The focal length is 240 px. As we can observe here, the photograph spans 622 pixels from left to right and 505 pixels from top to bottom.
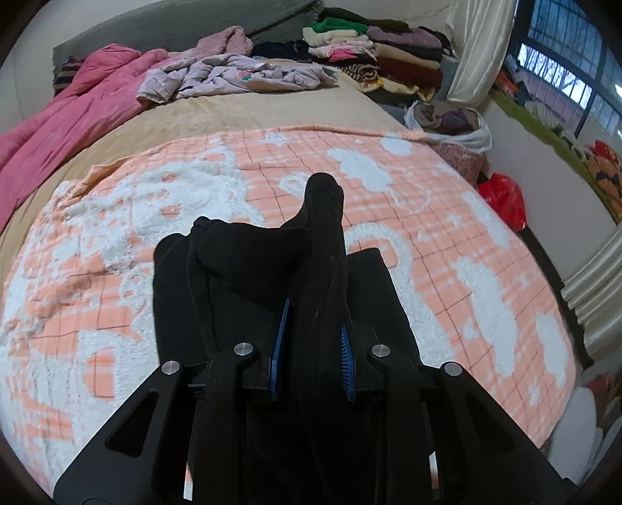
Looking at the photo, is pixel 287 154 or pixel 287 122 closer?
pixel 287 154

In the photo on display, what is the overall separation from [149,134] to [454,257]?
26.66 inches

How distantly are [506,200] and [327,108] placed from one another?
1091 millimetres

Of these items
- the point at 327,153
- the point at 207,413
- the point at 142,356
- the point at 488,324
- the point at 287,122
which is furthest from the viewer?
the point at 287,122

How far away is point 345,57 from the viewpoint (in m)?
1.069

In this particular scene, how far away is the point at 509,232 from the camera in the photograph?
36.2 centimetres

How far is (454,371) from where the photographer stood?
2.44 inches

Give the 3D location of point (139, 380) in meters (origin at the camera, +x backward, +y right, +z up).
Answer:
(-0.156, -0.160, -0.125)

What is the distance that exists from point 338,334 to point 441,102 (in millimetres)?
1637

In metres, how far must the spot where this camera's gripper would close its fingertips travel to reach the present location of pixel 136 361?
0.187

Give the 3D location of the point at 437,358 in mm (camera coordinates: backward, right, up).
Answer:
(-200, 130, -113)

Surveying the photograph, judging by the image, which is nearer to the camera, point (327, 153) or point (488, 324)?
point (488, 324)

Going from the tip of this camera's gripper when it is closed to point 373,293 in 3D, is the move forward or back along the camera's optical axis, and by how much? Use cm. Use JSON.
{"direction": "forward", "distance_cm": 8.8}

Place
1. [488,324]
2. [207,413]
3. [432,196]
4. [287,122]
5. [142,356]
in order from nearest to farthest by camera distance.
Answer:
[207,413] < [142,356] < [488,324] < [432,196] < [287,122]

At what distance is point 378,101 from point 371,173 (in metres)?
1.186

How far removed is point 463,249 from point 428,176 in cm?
18.3

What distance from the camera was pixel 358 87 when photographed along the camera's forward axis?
1144 mm

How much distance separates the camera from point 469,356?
20.1 cm

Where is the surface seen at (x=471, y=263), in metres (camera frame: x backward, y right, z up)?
(-0.289, 0.232, -0.024)

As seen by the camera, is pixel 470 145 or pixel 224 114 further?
pixel 470 145

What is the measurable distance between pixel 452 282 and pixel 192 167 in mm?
419

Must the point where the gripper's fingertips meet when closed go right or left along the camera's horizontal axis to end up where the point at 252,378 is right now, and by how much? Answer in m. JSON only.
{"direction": "left", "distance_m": 0.019}

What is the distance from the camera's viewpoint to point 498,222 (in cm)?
37.3

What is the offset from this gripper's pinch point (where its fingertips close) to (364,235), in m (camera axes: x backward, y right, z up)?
(-0.166, 0.069, 0.050)

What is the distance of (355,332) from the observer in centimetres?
9.1

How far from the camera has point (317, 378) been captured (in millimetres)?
80

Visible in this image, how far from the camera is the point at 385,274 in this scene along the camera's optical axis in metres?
0.232
